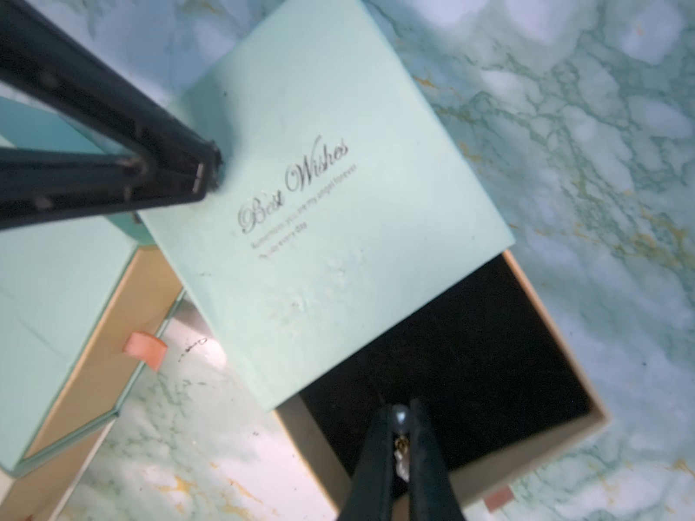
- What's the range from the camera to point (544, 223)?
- 104 mm
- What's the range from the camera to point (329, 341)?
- 90 mm
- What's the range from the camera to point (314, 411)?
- 106 mm
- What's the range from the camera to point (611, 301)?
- 101 mm
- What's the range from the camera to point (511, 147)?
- 105 mm
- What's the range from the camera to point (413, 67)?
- 112 mm
